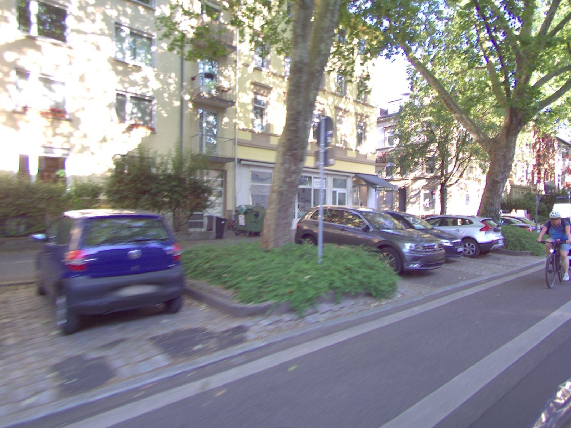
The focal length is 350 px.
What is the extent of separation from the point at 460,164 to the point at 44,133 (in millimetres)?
32429

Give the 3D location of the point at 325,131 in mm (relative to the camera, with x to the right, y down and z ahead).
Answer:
(761, -1502, 6719)

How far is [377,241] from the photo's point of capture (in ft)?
29.3

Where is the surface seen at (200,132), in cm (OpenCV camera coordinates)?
(-413, -383, 1719)

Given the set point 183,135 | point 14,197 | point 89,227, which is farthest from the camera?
point 183,135

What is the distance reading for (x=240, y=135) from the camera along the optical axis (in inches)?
773

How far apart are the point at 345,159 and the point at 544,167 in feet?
165

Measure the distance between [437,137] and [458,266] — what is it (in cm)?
2773

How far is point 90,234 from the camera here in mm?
4714

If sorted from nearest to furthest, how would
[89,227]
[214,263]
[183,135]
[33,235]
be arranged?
1. [89,227]
2. [33,235]
3. [214,263]
4. [183,135]

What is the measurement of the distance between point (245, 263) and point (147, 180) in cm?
783

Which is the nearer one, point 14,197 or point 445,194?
point 14,197

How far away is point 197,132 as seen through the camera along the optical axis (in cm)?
1788

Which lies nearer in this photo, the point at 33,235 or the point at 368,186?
the point at 33,235

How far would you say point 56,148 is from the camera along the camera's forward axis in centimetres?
1411

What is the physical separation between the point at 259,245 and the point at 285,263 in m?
1.04

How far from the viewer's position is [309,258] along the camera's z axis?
6787 mm

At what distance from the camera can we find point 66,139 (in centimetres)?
1421

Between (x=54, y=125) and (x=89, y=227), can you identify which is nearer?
(x=89, y=227)

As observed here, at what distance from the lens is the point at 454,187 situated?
36.9 metres

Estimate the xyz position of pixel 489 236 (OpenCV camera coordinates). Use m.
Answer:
(7.05, 0.76, 12.27)

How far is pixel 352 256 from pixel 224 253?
8.82 ft

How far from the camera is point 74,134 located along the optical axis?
1441 centimetres
